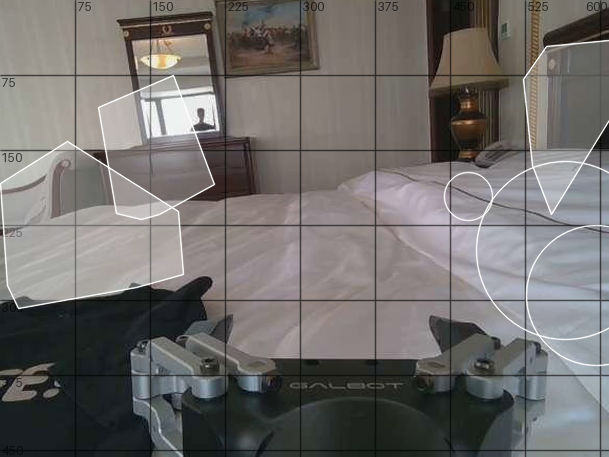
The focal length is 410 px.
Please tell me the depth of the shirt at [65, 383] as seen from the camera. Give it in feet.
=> 1.3
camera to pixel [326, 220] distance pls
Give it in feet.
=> 3.2
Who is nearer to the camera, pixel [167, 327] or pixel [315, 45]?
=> pixel [167, 327]
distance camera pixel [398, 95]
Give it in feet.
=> 11.7
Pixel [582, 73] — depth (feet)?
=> 5.5
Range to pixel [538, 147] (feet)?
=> 6.8
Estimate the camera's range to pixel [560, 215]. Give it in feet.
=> 1.9
